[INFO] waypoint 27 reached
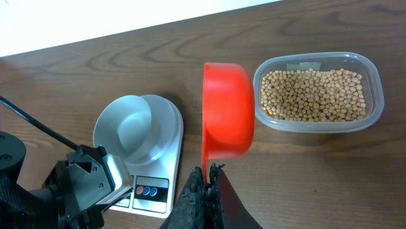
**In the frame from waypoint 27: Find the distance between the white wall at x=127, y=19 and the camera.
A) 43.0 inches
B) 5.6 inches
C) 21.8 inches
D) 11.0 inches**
C) 21.8 inches

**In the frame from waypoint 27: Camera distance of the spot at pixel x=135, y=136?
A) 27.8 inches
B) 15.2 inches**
B) 15.2 inches

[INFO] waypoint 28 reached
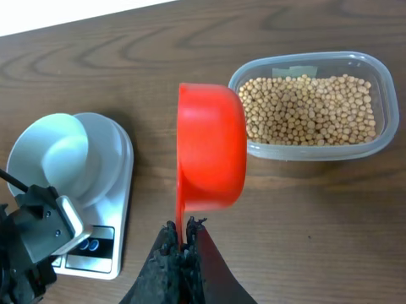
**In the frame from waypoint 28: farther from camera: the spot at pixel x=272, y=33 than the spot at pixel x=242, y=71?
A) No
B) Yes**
B) Yes

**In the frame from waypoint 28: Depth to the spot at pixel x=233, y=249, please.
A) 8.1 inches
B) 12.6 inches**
B) 12.6 inches

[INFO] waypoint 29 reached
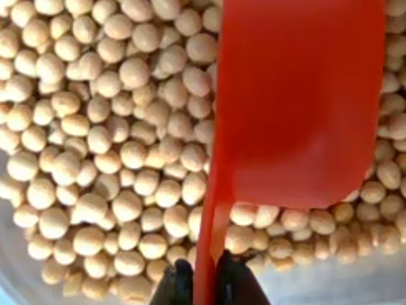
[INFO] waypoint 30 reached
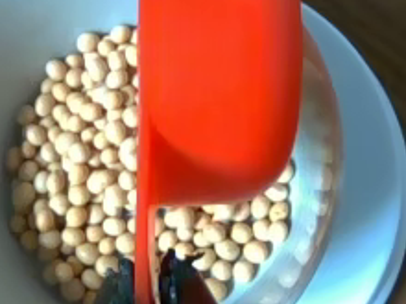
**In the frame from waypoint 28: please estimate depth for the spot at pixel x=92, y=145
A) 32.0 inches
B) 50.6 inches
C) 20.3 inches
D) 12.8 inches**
D) 12.8 inches

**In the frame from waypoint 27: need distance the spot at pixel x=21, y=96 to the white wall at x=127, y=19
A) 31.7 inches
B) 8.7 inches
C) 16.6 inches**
C) 16.6 inches

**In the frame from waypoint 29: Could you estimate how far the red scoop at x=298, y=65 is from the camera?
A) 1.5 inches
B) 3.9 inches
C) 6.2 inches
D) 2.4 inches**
B) 3.9 inches

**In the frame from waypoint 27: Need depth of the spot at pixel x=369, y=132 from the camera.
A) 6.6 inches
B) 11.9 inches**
B) 11.9 inches

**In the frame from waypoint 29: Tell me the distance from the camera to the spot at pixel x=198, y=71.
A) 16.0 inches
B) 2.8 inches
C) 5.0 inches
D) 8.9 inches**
C) 5.0 inches

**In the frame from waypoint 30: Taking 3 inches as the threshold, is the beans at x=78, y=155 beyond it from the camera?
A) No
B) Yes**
B) Yes

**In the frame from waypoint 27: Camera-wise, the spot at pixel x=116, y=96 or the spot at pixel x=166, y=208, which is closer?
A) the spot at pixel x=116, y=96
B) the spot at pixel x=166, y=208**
B) the spot at pixel x=166, y=208

